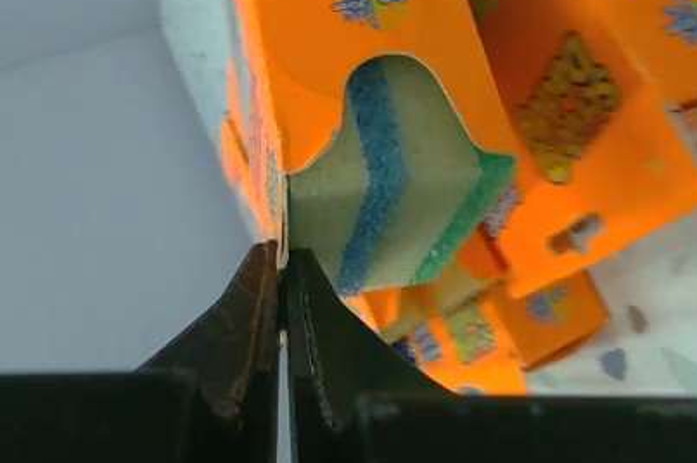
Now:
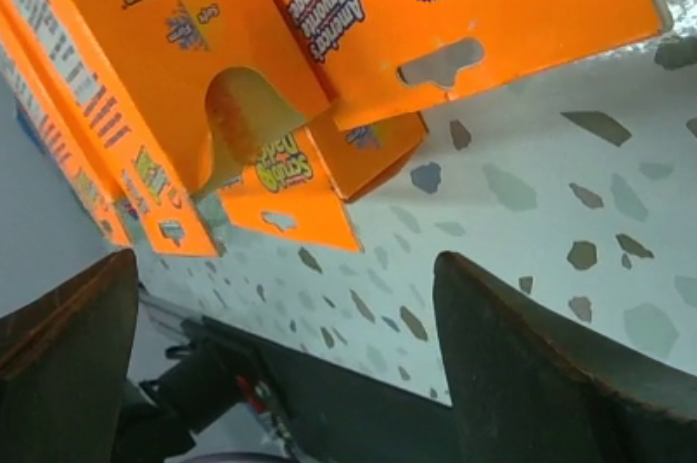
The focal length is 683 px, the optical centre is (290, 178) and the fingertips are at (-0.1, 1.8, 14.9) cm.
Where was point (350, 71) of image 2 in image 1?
[517, 245]
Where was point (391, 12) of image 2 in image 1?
[540, 196]
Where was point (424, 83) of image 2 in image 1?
[568, 252]
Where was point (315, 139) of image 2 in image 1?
[497, 309]
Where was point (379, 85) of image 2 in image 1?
[537, 256]
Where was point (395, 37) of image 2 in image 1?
[543, 215]
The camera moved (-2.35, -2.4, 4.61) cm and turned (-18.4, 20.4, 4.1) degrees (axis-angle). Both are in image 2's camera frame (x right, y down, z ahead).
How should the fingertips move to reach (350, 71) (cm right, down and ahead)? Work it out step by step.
Match in image 1: (517, 245)
Lens distortion: small
Corrected for the turn = (517, 245) rotated by (18.4, -20.4, -4.1) degrees = (263, 15)
Parallax in x = 263 - 350 = -87 px
Pixels from centre = 263 - 290 = -27 px
Depth = (focal length * move right - pixels from centre * move ahead) / parallax = (683 * (-2.35) - (-27) * 4.61) / (-87) = (-1605.05 - (-124.47)) / (-87) = -1480.58 / (-87) = 17.0 cm
Right of the camera = (x - centre x) * depth / focal length = (350 - 290) * 17.0 / 683 = 1.5 cm
Down from the camera = (y - centre y) * depth / focal length = (71 - 178) * 17.0 / 683 = -2.7 cm
From the fingertips = (right, down, depth) - fingertips = (1.5, -2.7, 17.0) - (-0.1, 1.8, 14.9) = (1.6, -4.5, 2.1) cm
If I closed now, would that point be between the fingertips? no
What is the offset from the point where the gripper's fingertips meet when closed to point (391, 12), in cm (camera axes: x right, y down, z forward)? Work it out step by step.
Match in image 1: (540, 196)
Lens distortion: small
Corrected for the turn = (540, 196) rotated by (18.4, -20.4, -4.1) degrees = (283, -35)
Parallax in x = 283 - 391 = -108 px
Pixels from centre = 283 - 290 = -7 px
Depth = (focal length * move right - pixels from centre * move ahead) / parallax = (683 * (-2.35) - (-7) * 4.61) / (-108) = (-1605.05 - (-32.27)) / (-108) = -1572.78 / (-108) = 14.6 cm
Right of the camera = (x - centre x) * depth / focal length = (391 - 290) * 14.6 / 683 = 2.2 cm
Down from the camera = (y - centre y) * depth / focal length = (12 - 178) * 14.6 / 683 = -3.5 cm
From the fingertips = (right, down, depth) - fingertips = (2.2, -3.5, 14.6) - (-0.1, 1.8, 14.9) = (2.3, -5.3, -0.3) cm
If I closed now, would that point be between the fingertips? no
